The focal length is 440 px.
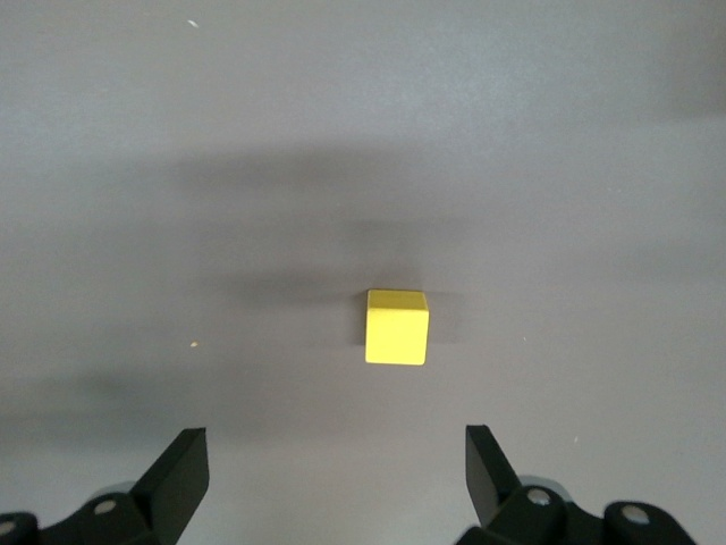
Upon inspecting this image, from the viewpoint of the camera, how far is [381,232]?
1.259ft

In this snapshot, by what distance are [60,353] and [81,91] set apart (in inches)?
9.84

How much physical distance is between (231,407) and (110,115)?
28.9cm

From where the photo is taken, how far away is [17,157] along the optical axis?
370 mm

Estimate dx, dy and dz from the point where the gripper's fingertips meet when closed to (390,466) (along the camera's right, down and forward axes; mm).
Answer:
(37, 143, 299)

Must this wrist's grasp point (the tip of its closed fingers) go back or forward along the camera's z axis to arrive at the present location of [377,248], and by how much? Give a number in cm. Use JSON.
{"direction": "forward", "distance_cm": 22.5}

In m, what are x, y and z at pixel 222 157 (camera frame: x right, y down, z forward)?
(-0.120, -0.098, 0.367)

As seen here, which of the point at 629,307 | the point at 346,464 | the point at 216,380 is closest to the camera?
the point at 629,307

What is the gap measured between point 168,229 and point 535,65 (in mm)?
334

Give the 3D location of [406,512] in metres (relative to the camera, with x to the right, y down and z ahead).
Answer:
(0.045, 0.263, 0.482)

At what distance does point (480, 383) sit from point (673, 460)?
22.5 centimetres

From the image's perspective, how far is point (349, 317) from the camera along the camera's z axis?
0.41 meters

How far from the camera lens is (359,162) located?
0.36 meters

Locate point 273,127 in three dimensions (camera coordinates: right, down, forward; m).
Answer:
(-0.075, -0.120, 0.358)

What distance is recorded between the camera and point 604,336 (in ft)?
1.34

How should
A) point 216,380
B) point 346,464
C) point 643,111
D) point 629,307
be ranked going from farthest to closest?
point 346,464, point 216,380, point 629,307, point 643,111

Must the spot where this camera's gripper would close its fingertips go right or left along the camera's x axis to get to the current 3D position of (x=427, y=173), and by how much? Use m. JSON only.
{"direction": "right", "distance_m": 0.062}

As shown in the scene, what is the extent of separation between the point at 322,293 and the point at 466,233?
0.458 feet

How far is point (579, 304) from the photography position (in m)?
0.40

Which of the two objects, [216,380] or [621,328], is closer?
[621,328]

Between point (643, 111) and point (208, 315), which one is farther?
point (208, 315)

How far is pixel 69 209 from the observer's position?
38.3cm

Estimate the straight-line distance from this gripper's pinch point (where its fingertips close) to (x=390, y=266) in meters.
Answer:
0.24

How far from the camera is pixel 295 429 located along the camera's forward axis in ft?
1.48

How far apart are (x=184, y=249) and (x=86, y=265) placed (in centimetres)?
9.4

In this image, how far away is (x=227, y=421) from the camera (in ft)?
1.48

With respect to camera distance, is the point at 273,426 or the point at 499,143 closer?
the point at 499,143
